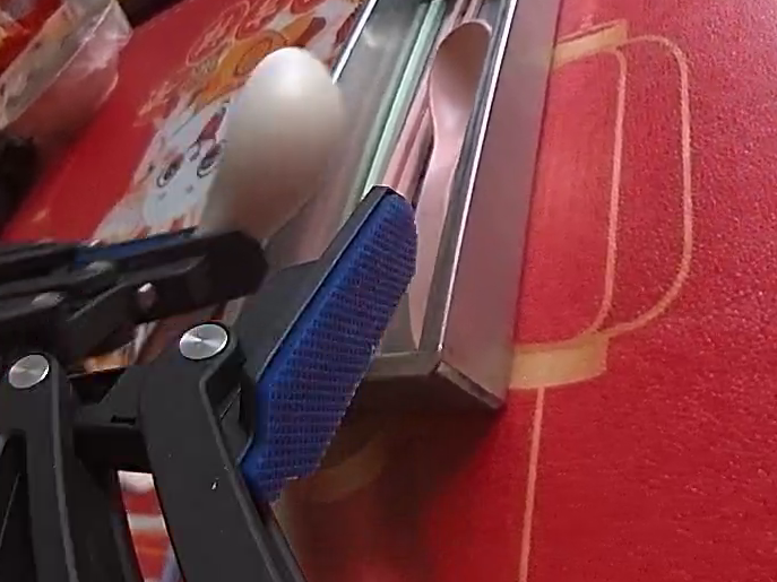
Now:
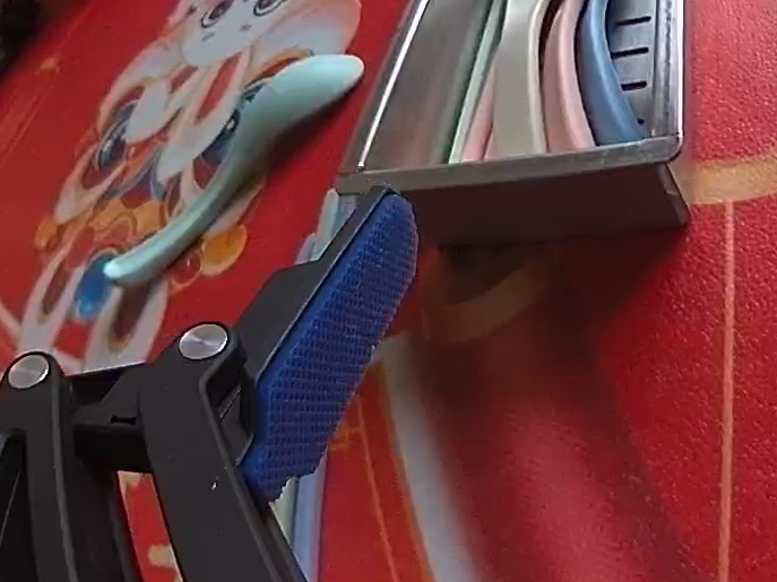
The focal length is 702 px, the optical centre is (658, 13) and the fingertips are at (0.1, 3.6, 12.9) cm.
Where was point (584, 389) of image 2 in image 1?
[410, 556]
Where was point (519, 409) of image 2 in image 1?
[362, 567]
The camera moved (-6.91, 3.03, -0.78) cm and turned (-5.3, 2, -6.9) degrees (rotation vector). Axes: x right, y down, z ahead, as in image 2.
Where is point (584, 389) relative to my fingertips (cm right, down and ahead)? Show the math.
Same point in image 1: (410, 556)
Lens distortion: too large to triangulate
Depth ~ 15.5 cm
Right of the camera ~ -1.8 cm
Down from the camera ~ 9.3 cm
From the fingertips = (right, down, depth) - fingertips = (-1.8, 9.3, 15.5) - (0.1, 3.6, 12.9) = (-1.9, 5.7, 2.6) cm
Would the fingertips close on that exact spot? no
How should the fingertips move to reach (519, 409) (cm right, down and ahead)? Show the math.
Same point in image 1: (362, 567)
Lens distortion: too large to triangulate
Depth ~ 15.4 cm
Right of the camera ~ -3.5 cm
Down from the camera ~ 10.0 cm
From the fingertips = (right, down, depth) - fingertips = (-3.5, 10.0, 15.4) - (0.1, 3.6, 12.9) = (-3.6, 6.4, 2.5) cm
Would the fingertips close on that exact spot? no
